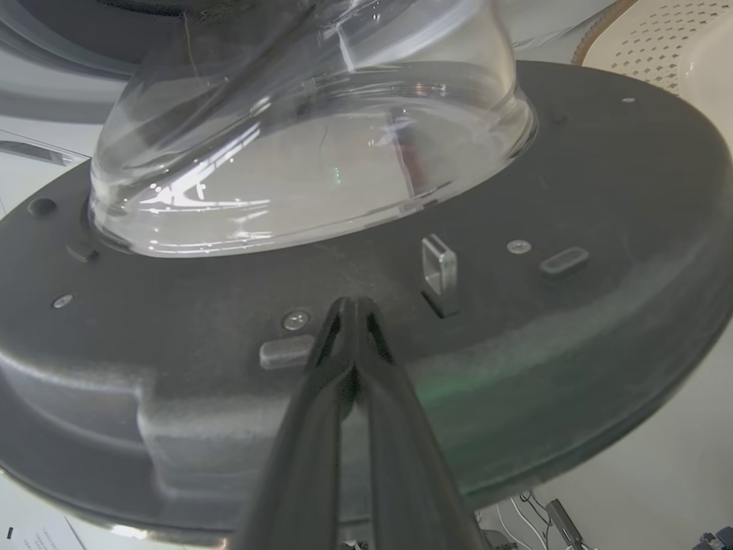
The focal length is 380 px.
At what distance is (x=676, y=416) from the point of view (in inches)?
20.79

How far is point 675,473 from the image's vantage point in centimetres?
53.1

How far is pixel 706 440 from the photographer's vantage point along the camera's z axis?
1.595 feet

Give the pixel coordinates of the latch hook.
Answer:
(440, 268)

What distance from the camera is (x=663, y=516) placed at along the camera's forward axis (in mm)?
546
